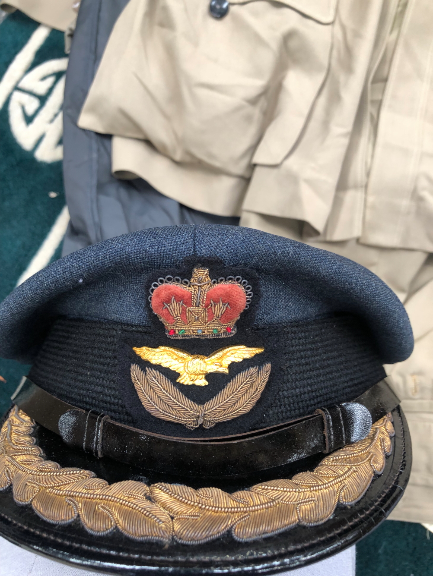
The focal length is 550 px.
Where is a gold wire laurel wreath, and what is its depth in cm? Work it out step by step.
Position in the image: (194, 412)
Opposite edges: (140, 398), (260, 395)
Span in the image = √((260 - 140)² + (398 - 395)²) = 120 px
Real span ≈ 5.1 cm
Distance = focal length · real span / span in the image = 550 · 5.1 / 120 = 23.4 cm
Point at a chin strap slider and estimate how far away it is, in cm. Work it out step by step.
Position in the image: (344, 424)
Opposite edges: (324, 436), (368, 410)
Span in the image = √((368 - 324)² + (436 - 410)²) = 51 px
Real span ≈ 2.2 cm
Distance = focal length · real span / span in the image = 550 · 2.2 / 51 = 23.7 cm
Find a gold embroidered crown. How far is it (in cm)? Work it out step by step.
Position in the image: (199, 304)
Opposite edges: (151, 304), (250, 301)
Span in the image = √((250 - 151)² + (304 - 301)²) = 99 px
Real span ≈ 4.1 cm
Distance = focal length · real span / span in the image = 550 · 4.1 / 99 = 22.8 cm
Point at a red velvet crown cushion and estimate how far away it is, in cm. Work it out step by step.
Position in the image: (211, 295)
Opposite edges: (151, 301), (246, 300)
Span in the image = √((246 - 151)² + (301 - 300)²) = 95 px
Real span ≈ 3.9 cm
Distance = focal length · real span / span in the image = 550 · 3.9 / 95 = 22.6 cm
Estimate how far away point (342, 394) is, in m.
0.256
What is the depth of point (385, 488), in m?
0.246
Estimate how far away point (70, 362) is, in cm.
25.4
